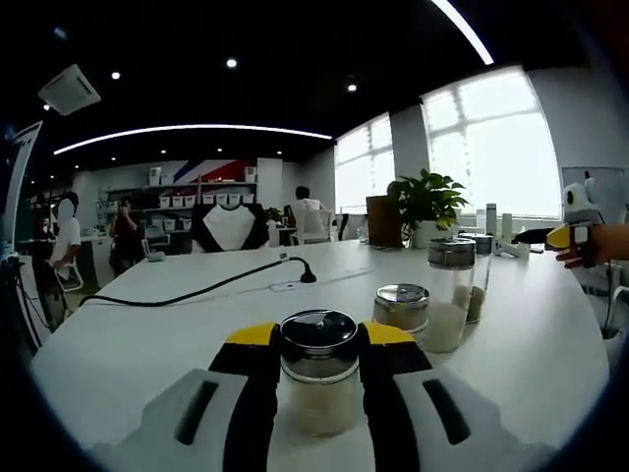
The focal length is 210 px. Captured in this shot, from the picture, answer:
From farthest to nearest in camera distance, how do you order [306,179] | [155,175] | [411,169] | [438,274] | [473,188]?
[306,179]
[155,175]
[411,169]
[473,188]
[438,274]

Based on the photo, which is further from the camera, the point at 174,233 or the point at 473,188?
the point at 174,233

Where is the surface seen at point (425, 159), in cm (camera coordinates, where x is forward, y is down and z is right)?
(241.3, -99.6, 141.0)

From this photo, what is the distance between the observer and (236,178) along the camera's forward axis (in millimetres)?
4803

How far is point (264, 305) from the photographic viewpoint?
331mm

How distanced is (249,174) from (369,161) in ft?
9.627

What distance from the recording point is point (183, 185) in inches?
159.87

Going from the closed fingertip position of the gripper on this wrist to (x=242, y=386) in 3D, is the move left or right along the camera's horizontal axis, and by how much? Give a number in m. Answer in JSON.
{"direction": "left", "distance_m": 0.022}

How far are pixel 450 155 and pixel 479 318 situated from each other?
2.614m

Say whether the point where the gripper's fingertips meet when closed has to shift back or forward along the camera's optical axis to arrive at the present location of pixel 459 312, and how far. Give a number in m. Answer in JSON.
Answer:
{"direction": "forward", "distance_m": 0.039}

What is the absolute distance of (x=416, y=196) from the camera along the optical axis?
0.841m

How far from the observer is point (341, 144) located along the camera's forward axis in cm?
419.3

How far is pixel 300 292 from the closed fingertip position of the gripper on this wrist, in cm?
28.1

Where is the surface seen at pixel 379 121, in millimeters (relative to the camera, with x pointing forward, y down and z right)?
(3153, -1973, 1041)

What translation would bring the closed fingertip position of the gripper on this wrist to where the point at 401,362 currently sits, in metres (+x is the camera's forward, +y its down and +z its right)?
(-0.061, -0.001, 0.033)

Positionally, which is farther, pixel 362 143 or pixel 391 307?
pixel 362 143

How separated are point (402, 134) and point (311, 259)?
2829 millimetres

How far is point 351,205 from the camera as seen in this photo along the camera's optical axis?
13.277 ft

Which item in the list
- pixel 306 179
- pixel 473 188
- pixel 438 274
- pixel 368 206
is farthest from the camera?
pixel 306 179

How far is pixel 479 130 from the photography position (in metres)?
1.670

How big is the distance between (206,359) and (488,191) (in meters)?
2.615

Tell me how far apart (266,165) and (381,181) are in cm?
313.8

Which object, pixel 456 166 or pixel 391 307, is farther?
pixel 456 166

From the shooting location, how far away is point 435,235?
0.804 meters

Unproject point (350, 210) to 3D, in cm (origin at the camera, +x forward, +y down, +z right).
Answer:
(410.5, -45.4, 59.4)

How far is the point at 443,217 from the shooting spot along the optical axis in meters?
0.807

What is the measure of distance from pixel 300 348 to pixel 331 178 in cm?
466.1
